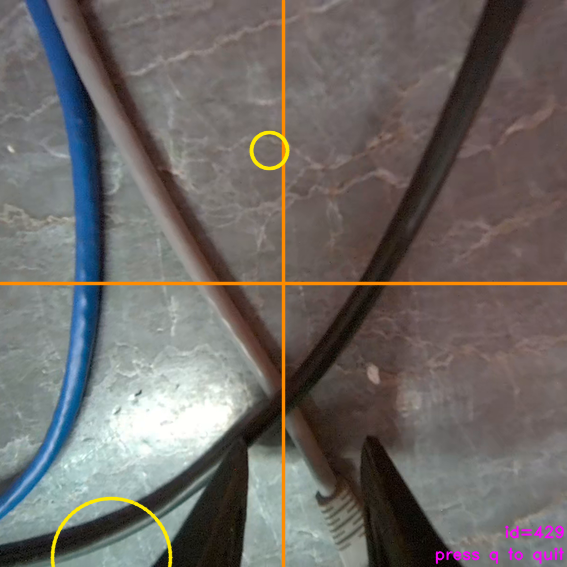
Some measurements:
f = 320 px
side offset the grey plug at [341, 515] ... Right: 1.4 cm.
